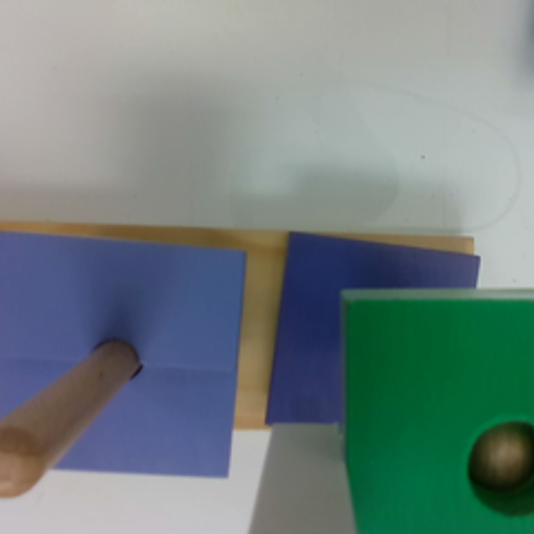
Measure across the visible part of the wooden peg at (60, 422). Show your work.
Physical size: about 1.3 cm
Endpoints: (34, 396), (77, 438)
Apparent size = sqrt((77 - 34)^2 + (438 - 396)^2) = 60 px
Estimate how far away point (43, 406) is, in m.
0.142
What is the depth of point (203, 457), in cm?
23.2
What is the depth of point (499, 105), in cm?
31.5
